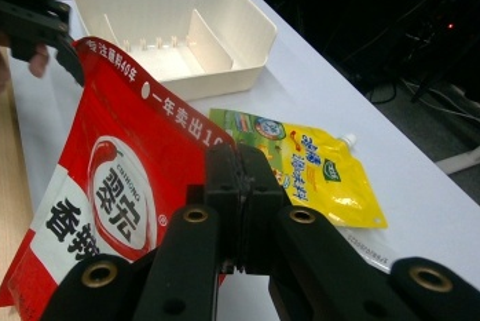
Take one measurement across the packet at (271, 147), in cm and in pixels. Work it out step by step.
Physical size ≈ 21.1 cm
Endpoints: (210, 117), (375, 199)
Apparent size = sqrt((375 - 210)^2 + (199 - 117)^2) = 184 px
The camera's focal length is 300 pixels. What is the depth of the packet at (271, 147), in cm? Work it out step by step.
Depth = focal length * physical size / apparent size = 300 * 21.1 / 184 = 34.4 cm
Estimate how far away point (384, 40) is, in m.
1.341
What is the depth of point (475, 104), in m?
1.733
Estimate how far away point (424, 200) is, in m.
0.372
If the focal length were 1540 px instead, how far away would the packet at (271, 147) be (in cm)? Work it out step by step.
Depth = focal length * physical size / apparent size = 1540 * 21.1 / 184 = 176.6 cm
